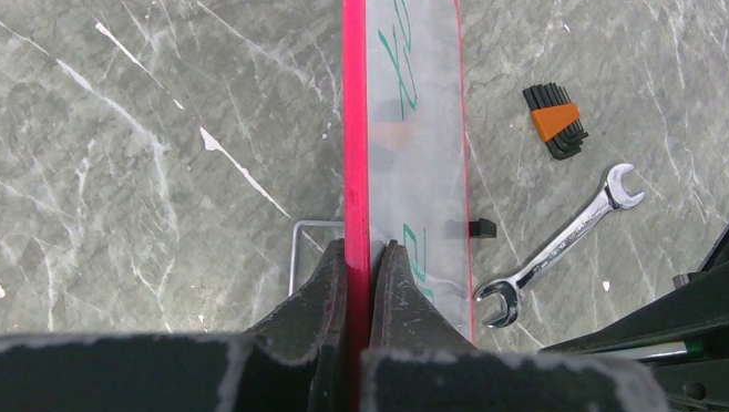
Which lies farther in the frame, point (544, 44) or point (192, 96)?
point (544, 44)

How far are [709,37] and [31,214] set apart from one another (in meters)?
0.689

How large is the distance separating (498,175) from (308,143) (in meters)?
0.177

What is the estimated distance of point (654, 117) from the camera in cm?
49.0

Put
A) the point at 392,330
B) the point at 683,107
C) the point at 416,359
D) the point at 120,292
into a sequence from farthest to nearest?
the point at 683,107, the point at 120,292, the point at 392,330, the point at 416,359

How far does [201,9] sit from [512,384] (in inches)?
16.83

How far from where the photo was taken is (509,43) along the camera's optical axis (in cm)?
45.9

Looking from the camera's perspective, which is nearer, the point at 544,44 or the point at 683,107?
the point at 544,44

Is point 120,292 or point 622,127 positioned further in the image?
point 622,127

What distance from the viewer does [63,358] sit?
0.034 m

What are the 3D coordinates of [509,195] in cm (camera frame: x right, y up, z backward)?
(13.6, 1.0, -44.1)

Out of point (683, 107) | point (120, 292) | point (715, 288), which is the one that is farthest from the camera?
point (683, 107)

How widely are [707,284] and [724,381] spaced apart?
0.041m

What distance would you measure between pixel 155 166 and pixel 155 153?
0.034 ft

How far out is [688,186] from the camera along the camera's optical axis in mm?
490

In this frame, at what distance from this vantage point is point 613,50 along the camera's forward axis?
0.488 m

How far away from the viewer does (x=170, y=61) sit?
0.385m

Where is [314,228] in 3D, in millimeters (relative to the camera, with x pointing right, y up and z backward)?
(-41, -18, -396)

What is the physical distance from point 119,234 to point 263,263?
4.20 inches

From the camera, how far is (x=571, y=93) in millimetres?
469

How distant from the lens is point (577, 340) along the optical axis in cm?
25.6

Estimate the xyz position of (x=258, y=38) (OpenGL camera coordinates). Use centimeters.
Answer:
(-8.8, 14.1, -40.4)

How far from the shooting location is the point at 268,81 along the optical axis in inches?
15.80
